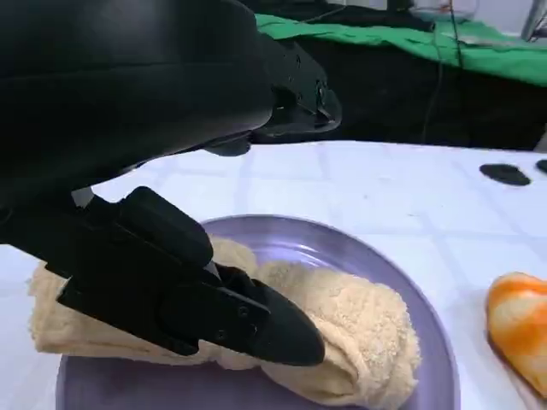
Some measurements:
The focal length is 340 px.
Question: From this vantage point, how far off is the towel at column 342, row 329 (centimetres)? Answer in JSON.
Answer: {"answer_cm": 13.7}

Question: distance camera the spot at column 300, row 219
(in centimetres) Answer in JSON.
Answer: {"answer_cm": 26.1}

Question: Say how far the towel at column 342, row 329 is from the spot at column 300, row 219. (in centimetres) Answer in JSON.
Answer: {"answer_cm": 13.1}

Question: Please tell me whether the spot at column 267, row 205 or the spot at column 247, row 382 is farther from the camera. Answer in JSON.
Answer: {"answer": "spot at column 267, row 205"}

